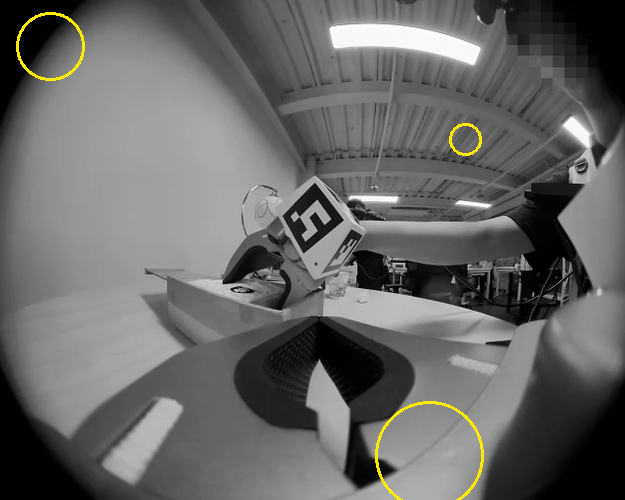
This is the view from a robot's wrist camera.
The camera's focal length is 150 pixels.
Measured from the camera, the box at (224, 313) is 0.12 m away.
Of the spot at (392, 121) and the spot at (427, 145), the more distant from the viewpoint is the spot at (427, 145).
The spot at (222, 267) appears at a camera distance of 1.04 m.
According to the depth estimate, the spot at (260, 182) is 1.49 m from the camera.
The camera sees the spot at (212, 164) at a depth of 0.87 m.
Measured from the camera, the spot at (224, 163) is 0.98 m away.
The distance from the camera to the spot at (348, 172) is 2.79 m.
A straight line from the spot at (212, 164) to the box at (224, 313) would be 1.20 m long.
